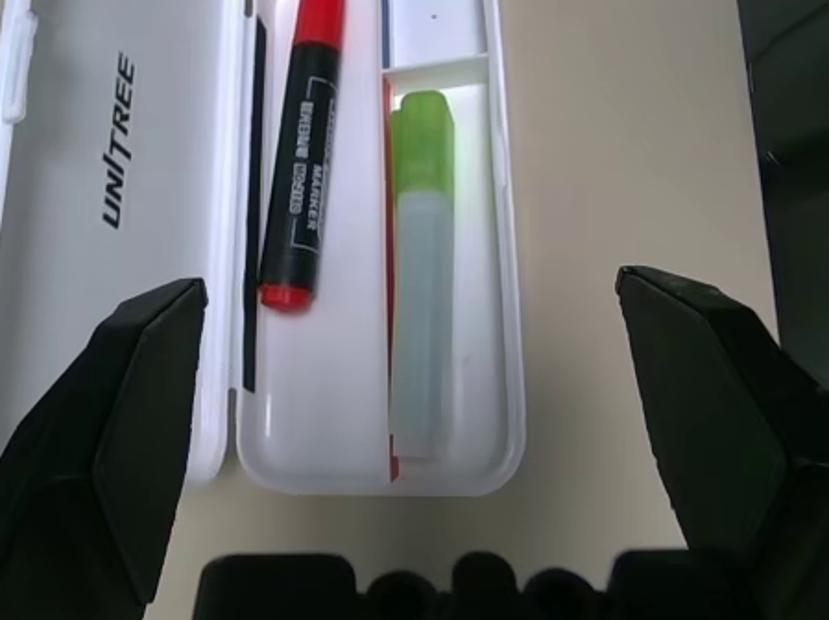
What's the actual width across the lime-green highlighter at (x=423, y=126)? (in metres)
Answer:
0.018 m.
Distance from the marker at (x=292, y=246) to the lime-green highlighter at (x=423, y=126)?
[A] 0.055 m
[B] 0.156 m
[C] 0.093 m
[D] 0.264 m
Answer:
A
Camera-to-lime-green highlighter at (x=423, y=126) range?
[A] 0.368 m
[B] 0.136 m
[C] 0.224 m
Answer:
C
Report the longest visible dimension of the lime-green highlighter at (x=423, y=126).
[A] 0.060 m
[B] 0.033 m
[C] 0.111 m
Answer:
C
